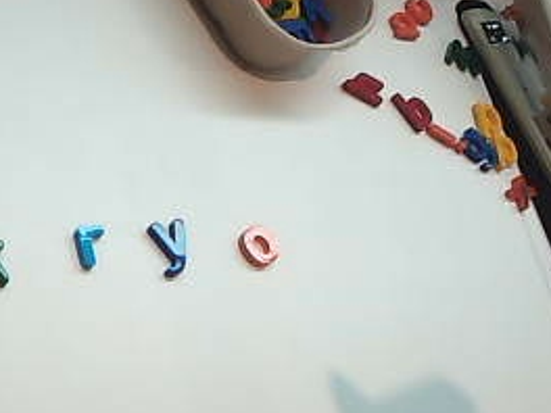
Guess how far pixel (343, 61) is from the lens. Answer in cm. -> approx. 69.7 centimeters
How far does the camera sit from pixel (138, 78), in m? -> approx. 0.577 meters
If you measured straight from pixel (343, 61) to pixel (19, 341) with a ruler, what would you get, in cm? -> approx. 34.5 centimeters
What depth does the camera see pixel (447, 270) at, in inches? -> approx. 25.8 inches
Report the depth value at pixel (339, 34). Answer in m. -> approx. 0.655 meters
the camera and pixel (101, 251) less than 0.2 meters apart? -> no
